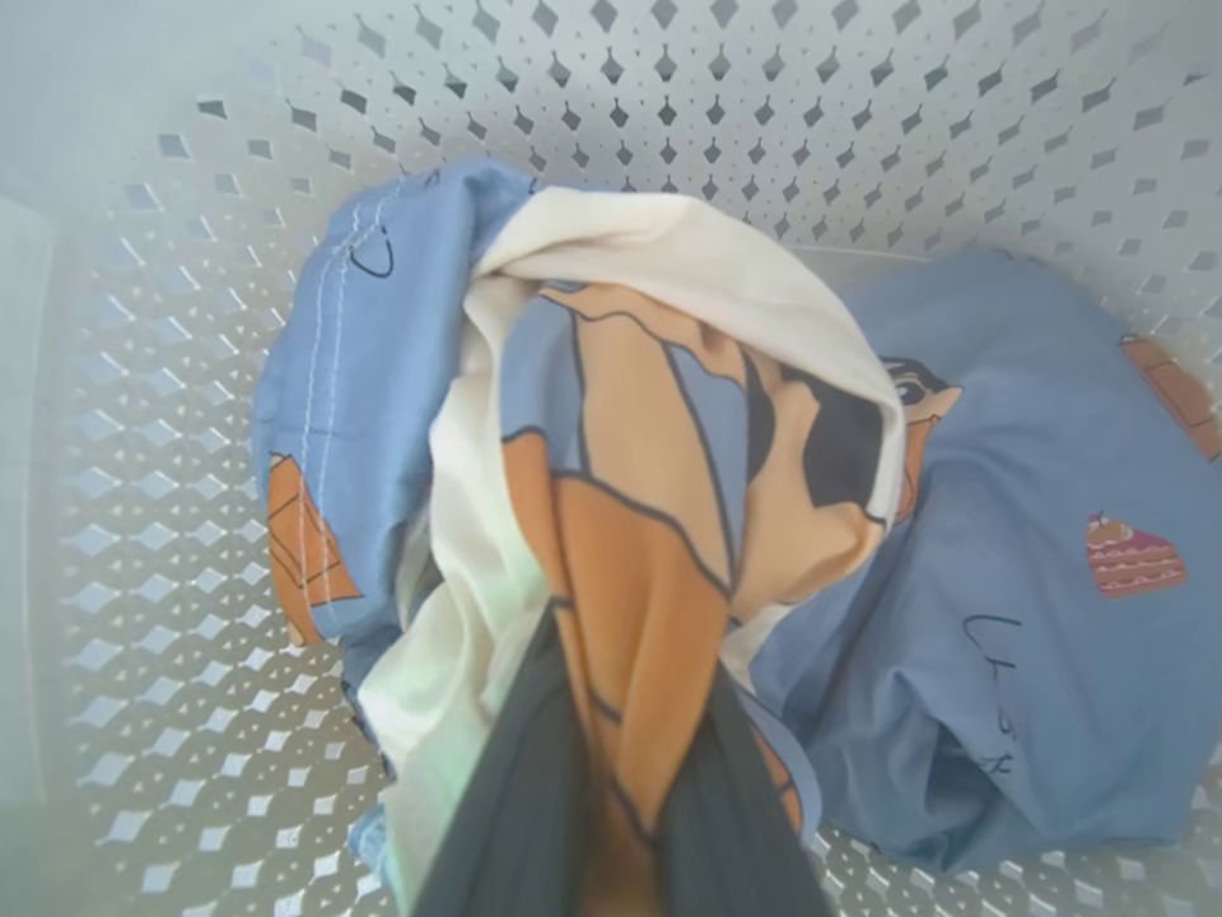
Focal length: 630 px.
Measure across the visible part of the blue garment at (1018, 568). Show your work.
Physical span ≈ 14.1 cm
Endpoints: (942, 869), (1088, 295)
Span in pixels = √((1088 − 942)² + (869 − 295)²) = 592 px
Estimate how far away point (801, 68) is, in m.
0.125
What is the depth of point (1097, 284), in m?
0.145
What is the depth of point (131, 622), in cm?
14.8
